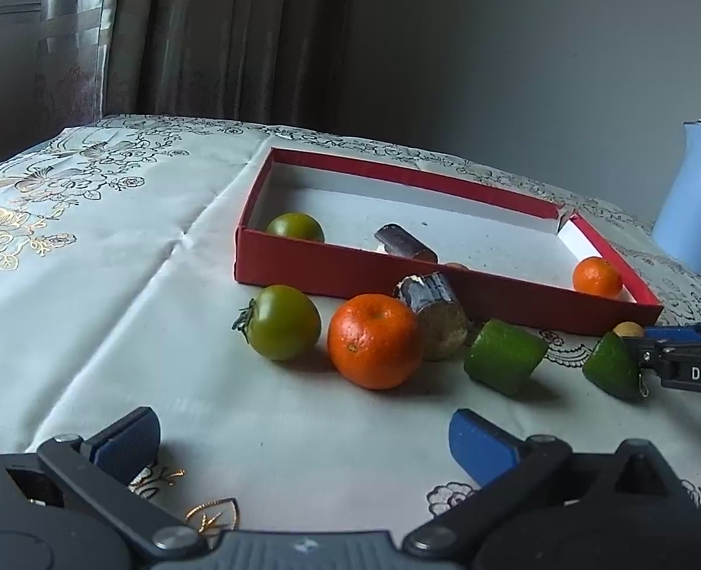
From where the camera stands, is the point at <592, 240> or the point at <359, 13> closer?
point at <592, 240>
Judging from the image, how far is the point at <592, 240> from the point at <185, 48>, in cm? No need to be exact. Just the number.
74
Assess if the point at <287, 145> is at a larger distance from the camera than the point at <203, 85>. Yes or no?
No
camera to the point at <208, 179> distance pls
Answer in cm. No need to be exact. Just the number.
40
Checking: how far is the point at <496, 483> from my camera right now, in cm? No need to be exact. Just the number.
8
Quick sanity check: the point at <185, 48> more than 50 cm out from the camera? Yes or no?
Yes
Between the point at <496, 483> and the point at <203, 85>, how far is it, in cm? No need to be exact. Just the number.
91
